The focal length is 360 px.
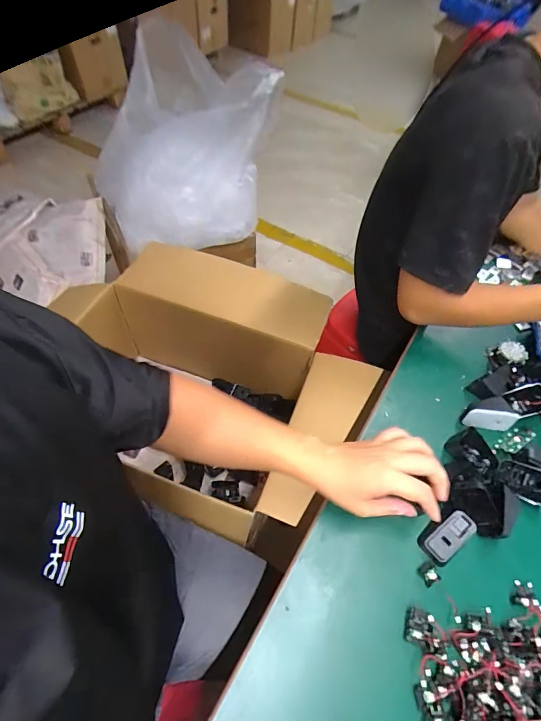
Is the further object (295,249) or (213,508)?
(295,249)

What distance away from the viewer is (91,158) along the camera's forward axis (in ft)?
5.175

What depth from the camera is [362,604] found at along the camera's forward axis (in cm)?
43.0

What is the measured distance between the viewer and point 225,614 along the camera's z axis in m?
0.536

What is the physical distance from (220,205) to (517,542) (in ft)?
2.730

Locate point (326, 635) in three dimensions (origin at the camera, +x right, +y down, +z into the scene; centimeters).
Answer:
(6.4, 31.3, 41.4)

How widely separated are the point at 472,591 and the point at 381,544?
4.45 inches

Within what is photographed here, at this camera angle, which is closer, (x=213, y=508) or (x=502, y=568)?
(x=502, y=568)

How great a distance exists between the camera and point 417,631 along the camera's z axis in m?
0.406

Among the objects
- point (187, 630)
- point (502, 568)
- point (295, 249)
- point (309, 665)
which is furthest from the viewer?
point (295, 249)

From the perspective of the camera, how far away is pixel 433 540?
1.482 ft

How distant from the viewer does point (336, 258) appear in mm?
1722

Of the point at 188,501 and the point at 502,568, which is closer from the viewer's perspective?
the point at 502,568

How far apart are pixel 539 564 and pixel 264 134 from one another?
893mm

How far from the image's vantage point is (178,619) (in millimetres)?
466

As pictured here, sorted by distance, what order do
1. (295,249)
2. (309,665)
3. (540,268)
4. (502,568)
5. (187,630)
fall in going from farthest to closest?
(295,249) → (540,268) → (187,630) → (502,568) → (309,665)

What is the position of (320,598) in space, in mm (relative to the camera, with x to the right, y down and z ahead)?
(59, 282, 431)

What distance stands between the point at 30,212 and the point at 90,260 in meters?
0.199

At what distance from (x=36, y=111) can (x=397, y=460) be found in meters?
1.819

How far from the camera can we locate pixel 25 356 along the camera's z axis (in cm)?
24.2

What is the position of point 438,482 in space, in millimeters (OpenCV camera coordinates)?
(198, 143, 428)

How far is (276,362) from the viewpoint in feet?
2.670

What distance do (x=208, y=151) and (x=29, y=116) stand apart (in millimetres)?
1222
